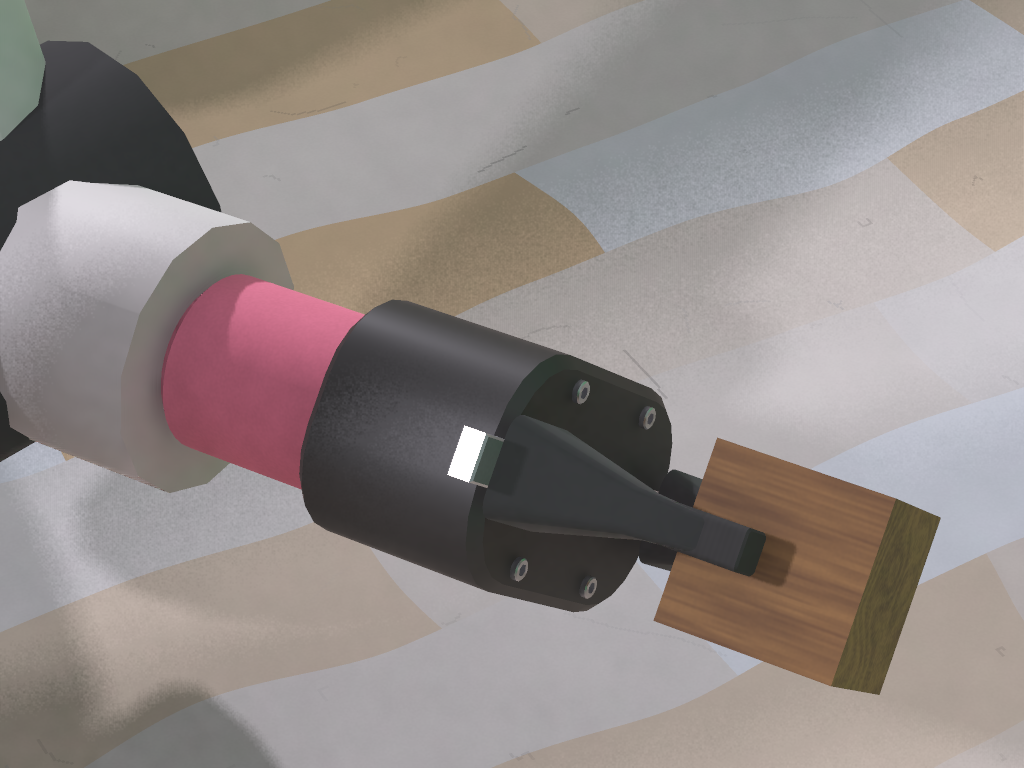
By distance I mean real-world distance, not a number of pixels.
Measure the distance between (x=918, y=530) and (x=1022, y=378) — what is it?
0.236 meters

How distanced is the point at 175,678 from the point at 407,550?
0.483 ft

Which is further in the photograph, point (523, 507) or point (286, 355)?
point (286, 355)

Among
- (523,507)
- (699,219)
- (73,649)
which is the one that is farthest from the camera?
(699,219)

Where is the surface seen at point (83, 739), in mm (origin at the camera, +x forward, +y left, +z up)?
(749, 103, -86)

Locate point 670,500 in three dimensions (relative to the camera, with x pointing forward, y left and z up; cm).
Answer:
(61.1, -3.1, -2.3)

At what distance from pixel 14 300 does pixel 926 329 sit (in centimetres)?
28.9

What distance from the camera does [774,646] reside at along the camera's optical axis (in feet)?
2.002

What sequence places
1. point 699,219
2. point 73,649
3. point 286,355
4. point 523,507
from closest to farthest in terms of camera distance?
point 523,507 < point 286,355 < point 73,649 < point 699,219

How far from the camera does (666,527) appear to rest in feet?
1.995

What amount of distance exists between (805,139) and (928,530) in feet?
1.043

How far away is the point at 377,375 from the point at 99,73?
13.5 centimetres

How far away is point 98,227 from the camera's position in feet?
2.266

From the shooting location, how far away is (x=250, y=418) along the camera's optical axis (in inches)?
26.49

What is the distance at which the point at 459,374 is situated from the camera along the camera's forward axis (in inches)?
24.75

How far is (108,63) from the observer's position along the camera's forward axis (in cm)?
73.0

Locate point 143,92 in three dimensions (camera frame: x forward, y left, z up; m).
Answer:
(0.725, 0.086, 0.068)

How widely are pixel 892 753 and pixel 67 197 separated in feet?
0.780

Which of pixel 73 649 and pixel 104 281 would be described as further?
pixel 73 649

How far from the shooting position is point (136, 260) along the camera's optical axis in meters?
0.681

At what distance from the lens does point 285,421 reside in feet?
2.190

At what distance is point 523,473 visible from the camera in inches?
23.89
